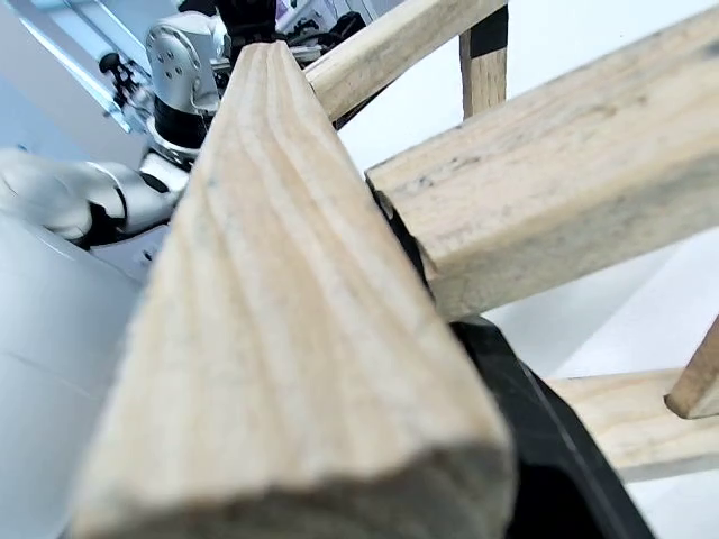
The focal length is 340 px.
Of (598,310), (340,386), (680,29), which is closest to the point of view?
(340,386)

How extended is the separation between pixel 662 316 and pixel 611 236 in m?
0.222

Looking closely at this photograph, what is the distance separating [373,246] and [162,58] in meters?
0.338

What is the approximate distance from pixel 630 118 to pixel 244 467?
8.2cm

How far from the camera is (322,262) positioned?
2.39 inches

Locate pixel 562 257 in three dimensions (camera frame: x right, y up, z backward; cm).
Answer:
(3.6, 0.6, -6.0)

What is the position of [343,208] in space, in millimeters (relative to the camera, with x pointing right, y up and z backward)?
(-3, 16, -68)

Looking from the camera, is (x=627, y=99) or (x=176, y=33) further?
(x=176, y=33)

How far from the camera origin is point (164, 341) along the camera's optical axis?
52 millimetres

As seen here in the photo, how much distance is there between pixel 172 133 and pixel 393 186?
0.351 meters

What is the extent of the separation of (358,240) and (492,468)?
41mm

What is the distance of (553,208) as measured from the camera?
55 mm

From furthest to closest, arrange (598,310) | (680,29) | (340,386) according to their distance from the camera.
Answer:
(598,310) > (680,29) > (340,386)

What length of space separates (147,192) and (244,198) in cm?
34.9

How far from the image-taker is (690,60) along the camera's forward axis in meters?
0.062

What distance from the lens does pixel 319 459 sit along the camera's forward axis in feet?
0.137

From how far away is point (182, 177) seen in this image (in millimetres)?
363

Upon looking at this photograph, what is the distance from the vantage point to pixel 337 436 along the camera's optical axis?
43 mm

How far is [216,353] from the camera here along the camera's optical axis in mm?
50

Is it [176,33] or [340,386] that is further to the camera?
[176,33]

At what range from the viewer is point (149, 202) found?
13.77 inches

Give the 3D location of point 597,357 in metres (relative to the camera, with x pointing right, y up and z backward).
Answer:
(0.160, -0.045, -0.228)

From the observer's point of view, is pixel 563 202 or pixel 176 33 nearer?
pixel 563 202
